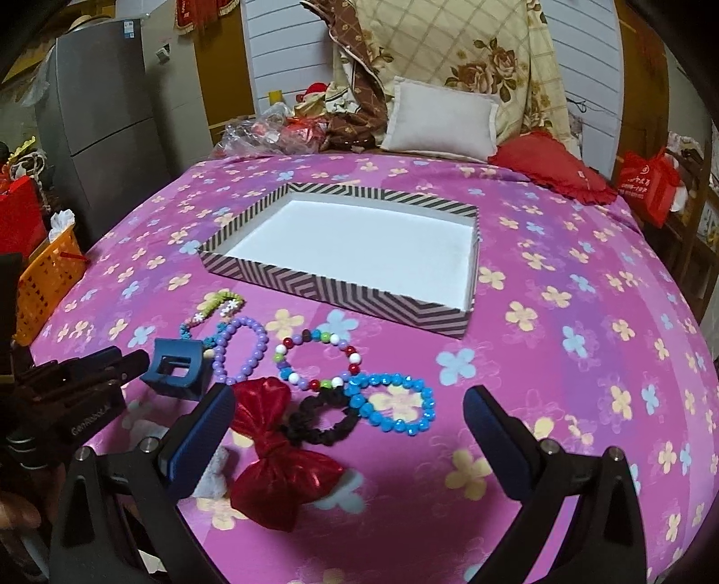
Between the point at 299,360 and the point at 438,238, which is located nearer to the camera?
the point at 299,360

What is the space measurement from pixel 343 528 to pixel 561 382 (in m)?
0.222

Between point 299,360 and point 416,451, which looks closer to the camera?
point 416,451

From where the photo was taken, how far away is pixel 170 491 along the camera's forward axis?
5.5 cm

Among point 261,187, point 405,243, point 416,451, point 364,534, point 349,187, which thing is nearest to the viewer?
point 364,534

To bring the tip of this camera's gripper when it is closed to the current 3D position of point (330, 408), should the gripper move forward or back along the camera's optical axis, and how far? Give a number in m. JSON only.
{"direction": "forward", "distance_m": 0.075}

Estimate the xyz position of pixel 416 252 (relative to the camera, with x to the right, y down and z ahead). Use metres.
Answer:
(0.088, -0.070, 0.337)

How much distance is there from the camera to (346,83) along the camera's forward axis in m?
0.840

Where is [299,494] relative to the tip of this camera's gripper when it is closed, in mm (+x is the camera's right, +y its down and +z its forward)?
(-31, 81, 13)

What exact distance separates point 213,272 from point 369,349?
238 mm

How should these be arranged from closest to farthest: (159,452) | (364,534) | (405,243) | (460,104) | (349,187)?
(159,452) < (364,534) < (405,243) < (349,187) < (460,104)

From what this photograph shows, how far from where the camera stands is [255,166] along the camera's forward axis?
729 mm

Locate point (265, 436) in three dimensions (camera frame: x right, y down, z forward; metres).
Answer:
(-0.052, 0.083, 0.157)

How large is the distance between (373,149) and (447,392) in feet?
3.057

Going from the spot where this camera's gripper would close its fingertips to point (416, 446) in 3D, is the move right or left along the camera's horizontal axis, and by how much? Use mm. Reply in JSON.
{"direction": "right", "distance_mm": 49}

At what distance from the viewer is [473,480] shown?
15.1 cm

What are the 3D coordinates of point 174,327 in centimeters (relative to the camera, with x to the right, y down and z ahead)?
(-20.3, 2.3, 27.8)

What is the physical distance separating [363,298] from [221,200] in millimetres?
484

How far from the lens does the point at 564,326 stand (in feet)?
0.768

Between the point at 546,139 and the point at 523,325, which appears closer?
the point at 523,325

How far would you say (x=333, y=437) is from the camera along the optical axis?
175mm

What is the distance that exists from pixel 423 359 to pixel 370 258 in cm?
15.5

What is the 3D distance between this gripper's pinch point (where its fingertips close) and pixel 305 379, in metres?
0.097

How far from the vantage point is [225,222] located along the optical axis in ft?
1.429

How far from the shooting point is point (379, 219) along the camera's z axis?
0.403 metres

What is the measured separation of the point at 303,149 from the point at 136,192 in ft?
3.202

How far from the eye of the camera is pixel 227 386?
0.339 feet
